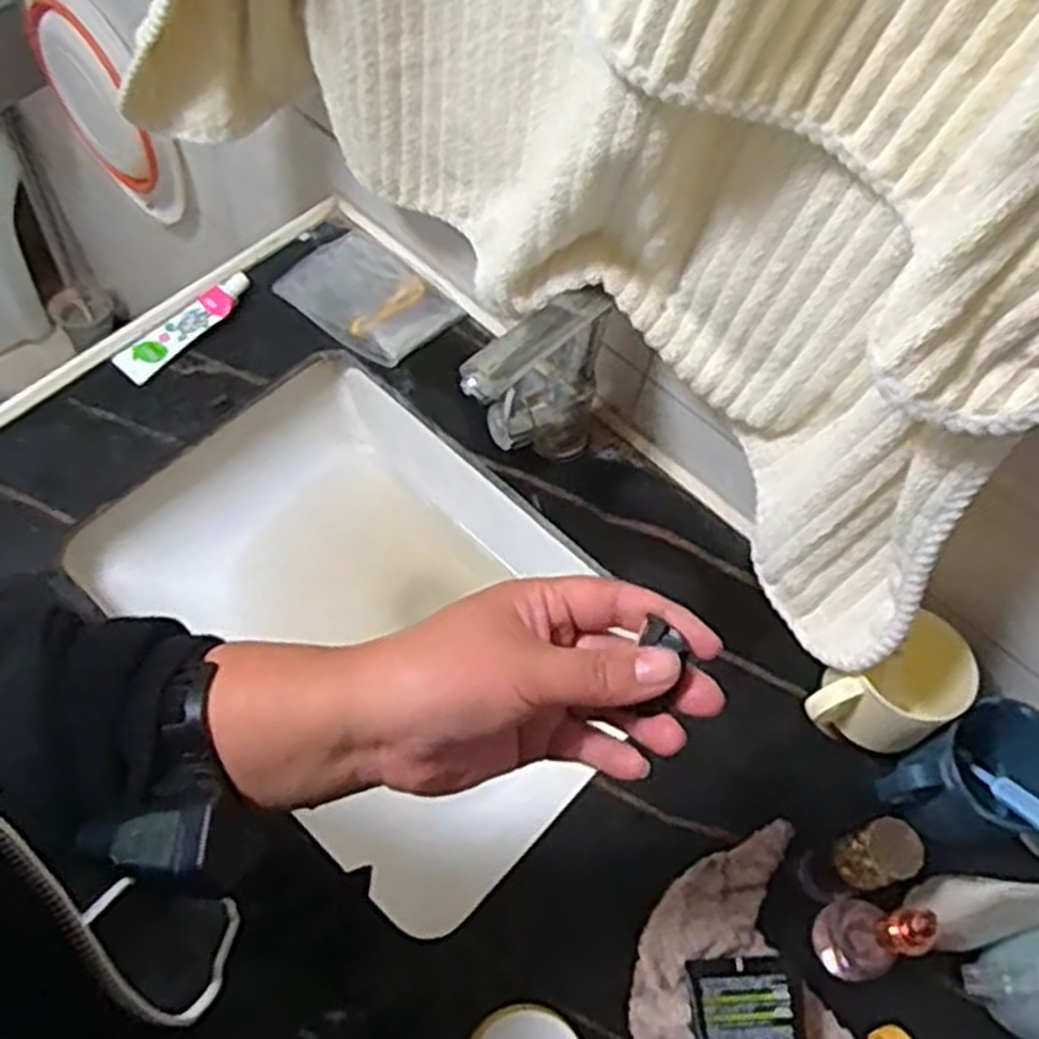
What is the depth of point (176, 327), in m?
0.82
